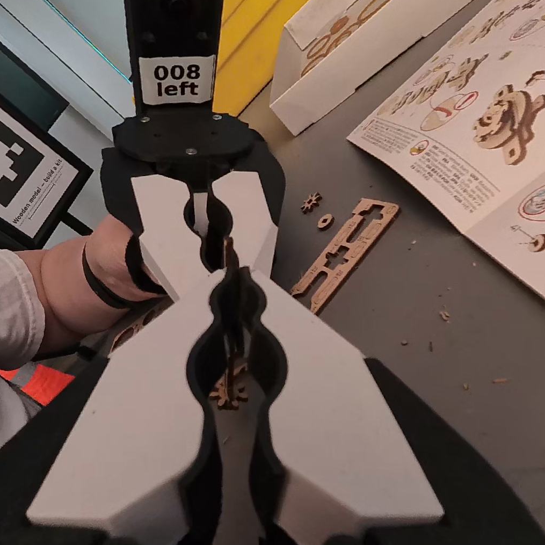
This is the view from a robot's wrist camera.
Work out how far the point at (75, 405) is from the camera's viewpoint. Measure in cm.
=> around 7.8 cm
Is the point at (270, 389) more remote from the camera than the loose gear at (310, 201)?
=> no
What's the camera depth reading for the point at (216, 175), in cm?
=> around 22.6 cm
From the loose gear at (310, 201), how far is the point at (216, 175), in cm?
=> around 8.1 cm
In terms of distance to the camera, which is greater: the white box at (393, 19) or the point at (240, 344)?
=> the white box at (393, 19)
